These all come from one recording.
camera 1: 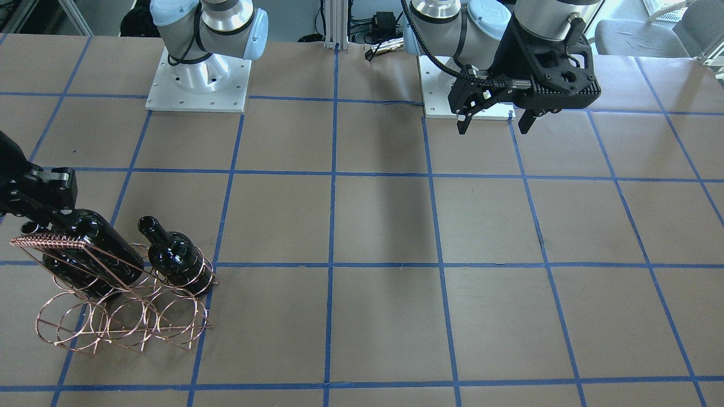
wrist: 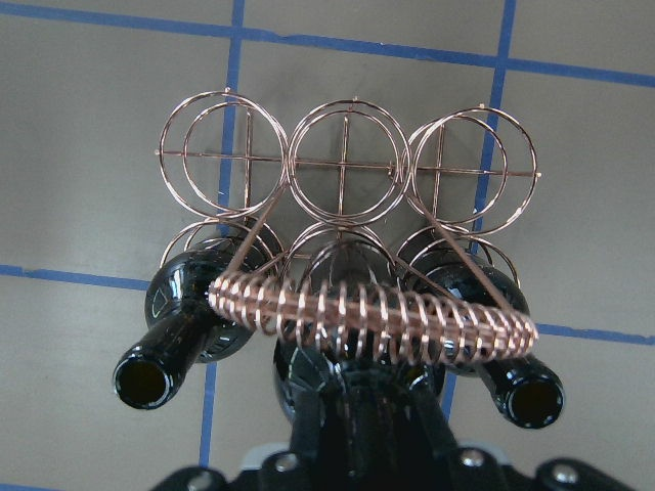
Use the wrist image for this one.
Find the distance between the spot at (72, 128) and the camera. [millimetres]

430 mm.

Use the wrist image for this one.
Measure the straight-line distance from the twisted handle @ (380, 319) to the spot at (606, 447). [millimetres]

466 mm.

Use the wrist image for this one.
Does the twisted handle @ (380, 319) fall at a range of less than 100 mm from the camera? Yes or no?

No.

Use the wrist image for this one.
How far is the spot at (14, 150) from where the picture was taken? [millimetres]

434 mm.

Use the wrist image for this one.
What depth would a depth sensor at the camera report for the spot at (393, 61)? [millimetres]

417 mm.

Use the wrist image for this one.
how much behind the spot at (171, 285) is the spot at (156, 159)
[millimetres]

156 mm.

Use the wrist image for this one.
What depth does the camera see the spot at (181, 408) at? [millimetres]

478 mm.

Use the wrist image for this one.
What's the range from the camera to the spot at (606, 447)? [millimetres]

480 mm.

